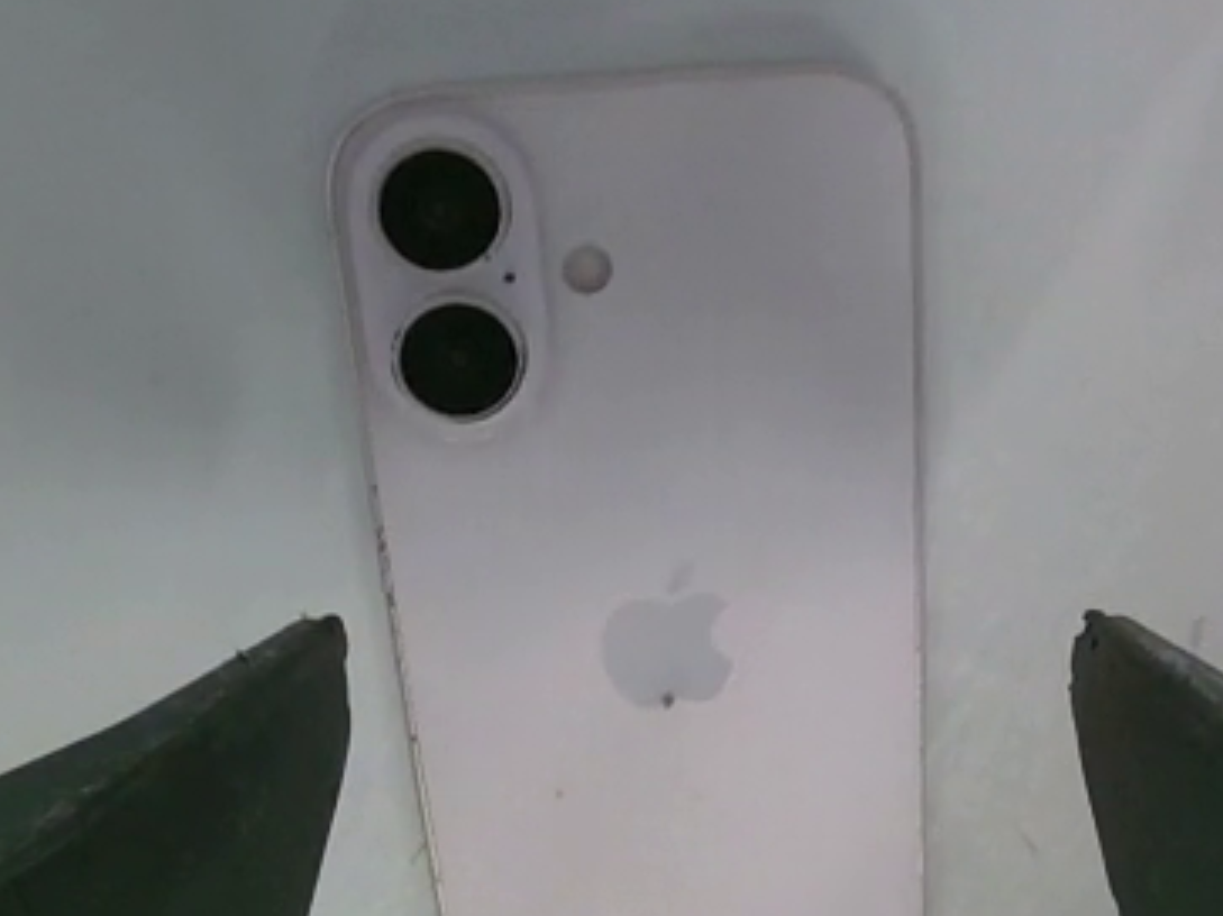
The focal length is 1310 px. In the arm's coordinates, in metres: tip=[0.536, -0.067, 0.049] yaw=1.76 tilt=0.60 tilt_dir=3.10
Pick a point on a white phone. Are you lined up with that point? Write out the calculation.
White phone: at (635, 284)
Going straight down, the gripper lands at: (676, 565)
Gap right in the picture: about -0.004 m
Gap up in the picture: about 0.037 m
Picture right, in the arm's axes = (cos(yaw), sin(yaw)) = (cos(1.76), sin(1.76)) = (-0.188, 0.982)
Picture up, in the arm's axes = (-sin(yaw), cos(yaw)) = (-0.982, -0.188)
Move = gap right * picture right + gap up * picture up = -0.004 * (-0.188, 0.982) + 0.037 * (-0.982, -0.188) = (-0.036, -0.011) m
Target = tip + move = (0.536, -0.067) + (-0.036, -0.011) = (0.500, -0.078) m
Distance to move = sqrt((-0.036)^2 + (-0.011)^2) = 0.038 m
Lined up (within 0.02 m)? 0.038 >= 0.02, so no
